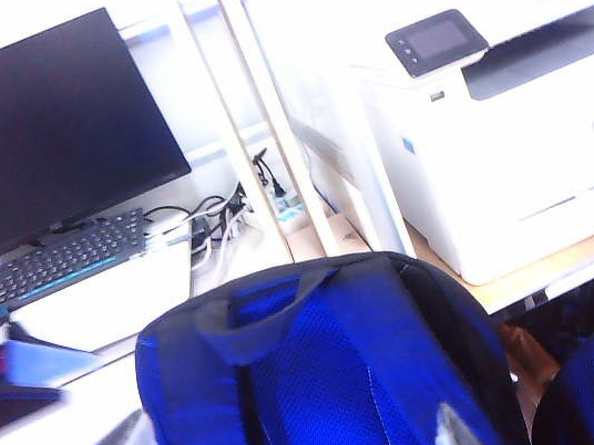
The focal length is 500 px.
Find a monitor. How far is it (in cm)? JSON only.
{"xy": [78, 138], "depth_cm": 91.9}
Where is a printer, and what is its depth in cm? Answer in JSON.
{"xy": [484, 70], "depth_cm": 65.8}
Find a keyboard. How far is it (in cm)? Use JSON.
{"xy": [102, 245], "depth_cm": 93.1}
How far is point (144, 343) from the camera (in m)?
0.428
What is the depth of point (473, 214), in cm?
61.1
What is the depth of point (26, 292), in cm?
86.8
